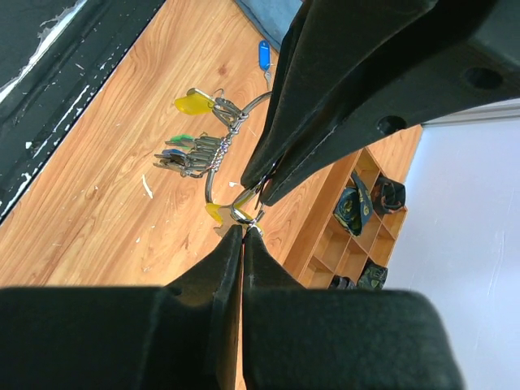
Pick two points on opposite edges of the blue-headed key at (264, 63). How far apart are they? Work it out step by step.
Physical size ~ 6.3 cm
Edges: (264, 40), (264, 79)
Size in the image = 79 - 40 = 39 px
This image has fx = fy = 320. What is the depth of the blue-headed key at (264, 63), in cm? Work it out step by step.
Distance from the camera = focal length * physical size / size in the image = 320 * 6.3 / 39 = 51.7 cm
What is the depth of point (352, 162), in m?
0.631
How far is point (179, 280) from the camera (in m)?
0.084
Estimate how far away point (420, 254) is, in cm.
75.8
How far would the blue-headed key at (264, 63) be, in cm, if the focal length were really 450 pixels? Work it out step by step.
Distance from the camera = focal length * physical size / size in the image = 450 * 6.3 / 39 = 72.7 cm
